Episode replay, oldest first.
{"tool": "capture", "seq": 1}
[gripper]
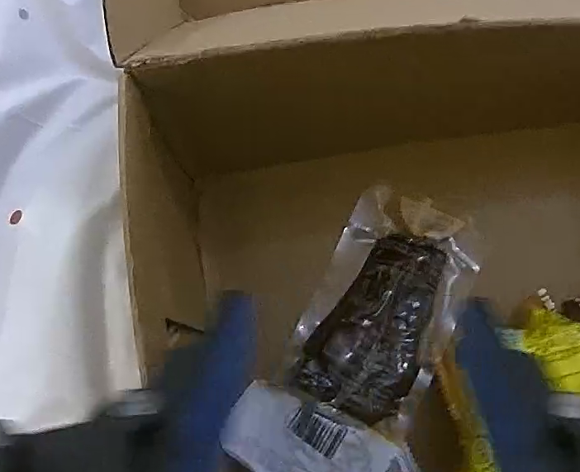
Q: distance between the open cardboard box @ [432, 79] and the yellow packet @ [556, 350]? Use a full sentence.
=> The segment joining the open cardboard box @ [432, 79] and the yellow packet @ [556, 350] has a length of 4.9 in.
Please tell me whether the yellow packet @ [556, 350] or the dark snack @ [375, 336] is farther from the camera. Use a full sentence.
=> Comparing the dark snack @ [375, 336] and the yellow packet @ [556, 350], the more distant object is the dark snack.
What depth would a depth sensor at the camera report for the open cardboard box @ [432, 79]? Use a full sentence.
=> From where the picture was taken, the open cardboard box @ [432, 79] is about 7.7 in away.
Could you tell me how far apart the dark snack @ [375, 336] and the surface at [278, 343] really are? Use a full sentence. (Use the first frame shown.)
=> Between the dark snack @ [375, 336] and the surface at [278, 343], the distance is 1.9 in.
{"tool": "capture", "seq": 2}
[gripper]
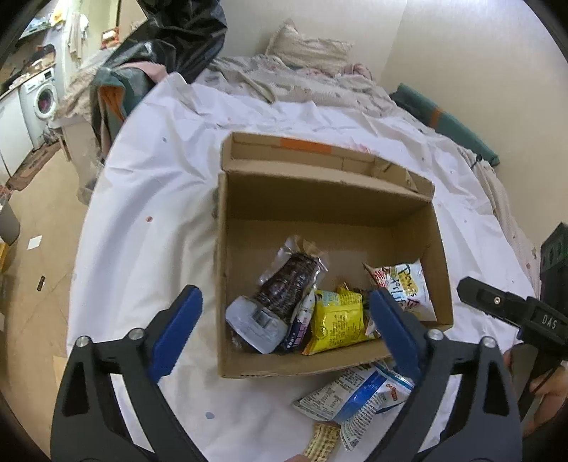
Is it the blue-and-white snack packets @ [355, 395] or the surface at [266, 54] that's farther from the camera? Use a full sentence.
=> Of the blue-and-white snack packets @ [355, 395] and the surface at [266, 54], the more remote from the camera is the surface at [266, 54].
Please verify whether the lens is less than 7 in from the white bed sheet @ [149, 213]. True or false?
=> False.
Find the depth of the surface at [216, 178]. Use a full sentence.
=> From where the picture was taken, the surface at [216, 178] is about 15.4 in away.
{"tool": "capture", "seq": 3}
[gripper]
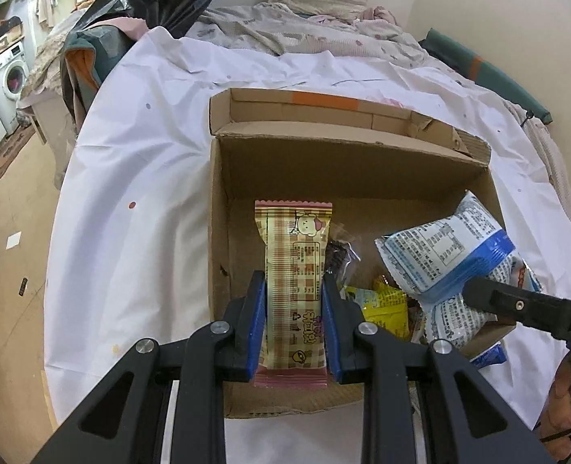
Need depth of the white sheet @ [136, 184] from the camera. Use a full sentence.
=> The camera's distance to the white sheet @ [136, 184] comes out to 11.2 in.
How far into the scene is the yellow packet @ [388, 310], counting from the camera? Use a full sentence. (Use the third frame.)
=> From the lens, the yellow packet @ [388, 310] is about 7.7 in away.
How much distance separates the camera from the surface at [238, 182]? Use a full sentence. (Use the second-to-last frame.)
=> The range from the camera to the surface at [238, 182] is 8.4 in.
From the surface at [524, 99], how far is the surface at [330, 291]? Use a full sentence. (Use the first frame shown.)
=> The segment joining the surface at [524, 99] and the surface at [330, 291] has a length of 5.2 in.
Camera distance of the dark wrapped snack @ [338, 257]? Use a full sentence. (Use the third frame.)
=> The dark wrapped snack @ [338, 257] has a depth from the camera of 9.5 in.
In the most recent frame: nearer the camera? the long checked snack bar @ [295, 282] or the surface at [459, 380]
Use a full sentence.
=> Of the two, the long checked snack bar @ [295, 282] and the surface at [459, 380], the one nearest the camera is the surface at [459, 380].
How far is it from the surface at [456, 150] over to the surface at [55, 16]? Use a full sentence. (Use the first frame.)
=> The estimated distance from the surface at [55, 16] to the surface at [456, 150] is 12.8 in.
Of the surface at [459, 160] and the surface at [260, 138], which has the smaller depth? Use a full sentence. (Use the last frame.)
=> In the depth comparison of the surface at [459, 160] and the surface at [260, 138], the closer one is the surface at [260, 138].
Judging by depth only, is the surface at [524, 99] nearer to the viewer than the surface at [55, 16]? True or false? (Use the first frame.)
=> True.
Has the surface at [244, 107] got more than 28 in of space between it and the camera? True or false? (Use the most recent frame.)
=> False.
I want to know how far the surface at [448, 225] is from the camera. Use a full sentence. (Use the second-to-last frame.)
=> The image puts the surface at [448, 225] at a depth of 16.8 in.
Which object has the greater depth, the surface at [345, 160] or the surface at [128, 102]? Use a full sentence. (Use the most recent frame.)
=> Of the surface at [345, 160] and the surface at [128, 102], the one sitting further away is the surface at [128, 102].
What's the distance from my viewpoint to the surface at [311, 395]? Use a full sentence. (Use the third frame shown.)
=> The depth of the surface at [311, 395] is 5.5 in.
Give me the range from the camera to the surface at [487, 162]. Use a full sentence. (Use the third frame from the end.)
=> The surface at [487, 162] lies at roughly 10.0 in from the camera.
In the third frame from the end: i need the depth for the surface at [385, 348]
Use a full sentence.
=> The z-distance from the camera to the surface at [385, 348] is 8.6 in.
